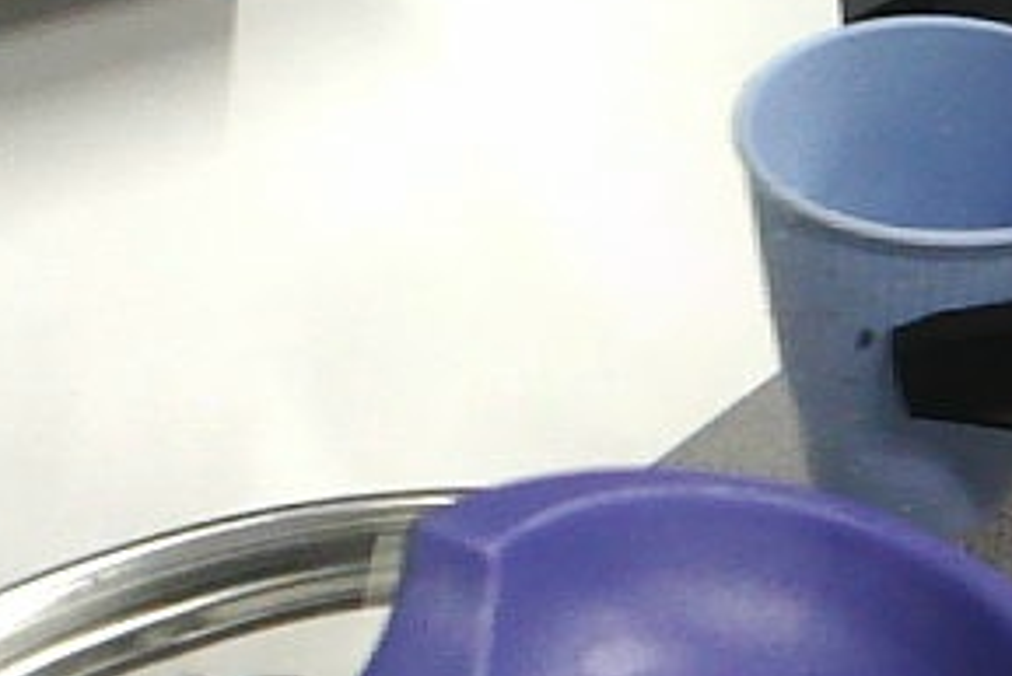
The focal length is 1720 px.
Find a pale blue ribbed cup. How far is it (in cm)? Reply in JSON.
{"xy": [940, 159], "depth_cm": 39.3}
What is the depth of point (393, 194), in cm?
65.6
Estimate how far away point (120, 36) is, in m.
0.543
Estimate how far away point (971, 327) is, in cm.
34.7
